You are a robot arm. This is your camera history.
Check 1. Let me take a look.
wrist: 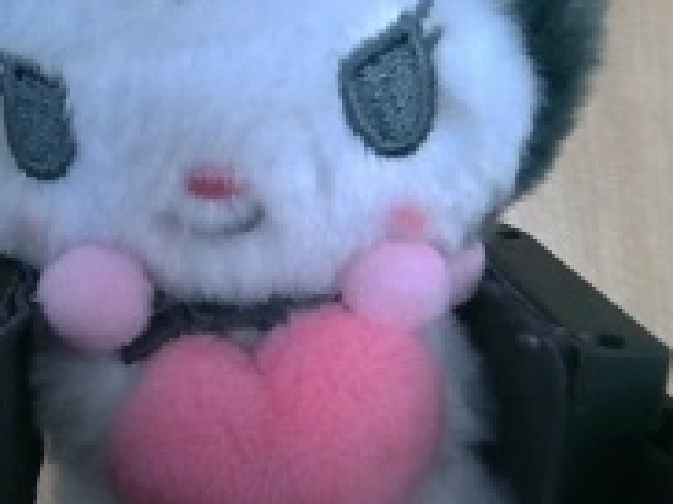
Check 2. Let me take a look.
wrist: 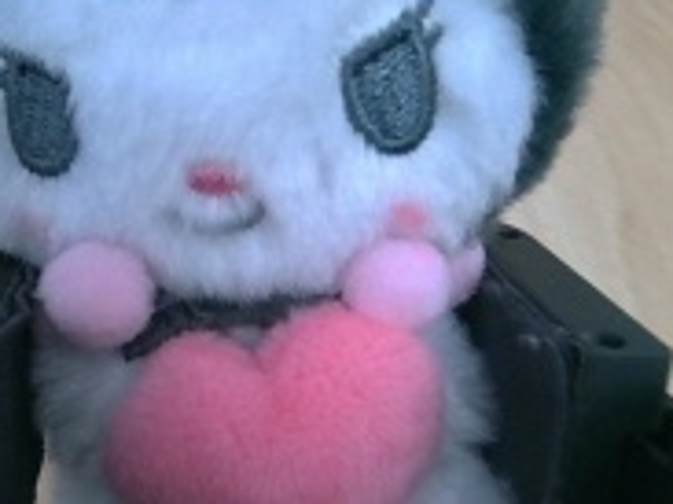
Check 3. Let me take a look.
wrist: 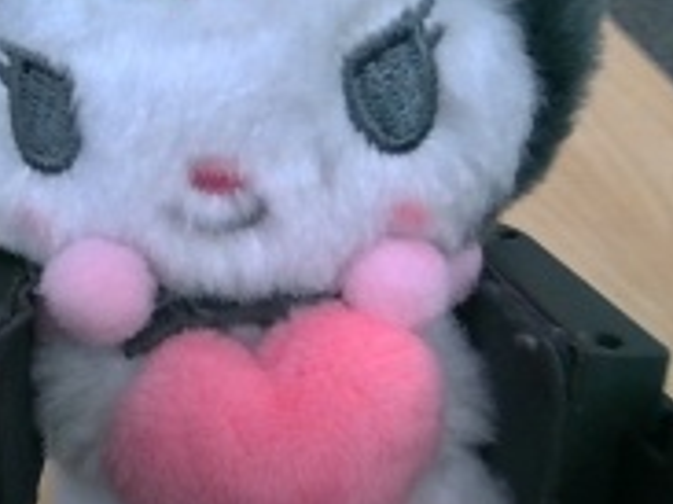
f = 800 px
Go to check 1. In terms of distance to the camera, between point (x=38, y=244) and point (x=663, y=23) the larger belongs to point (x=663, y=23).
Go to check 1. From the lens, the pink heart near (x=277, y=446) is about 2.7 in away.
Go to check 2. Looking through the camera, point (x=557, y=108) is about 3.2 in away.
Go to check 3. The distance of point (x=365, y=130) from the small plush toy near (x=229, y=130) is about 0.5 in.
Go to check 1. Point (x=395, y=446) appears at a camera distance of 2.9 in.
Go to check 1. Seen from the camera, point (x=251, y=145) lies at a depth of 2.8 in.
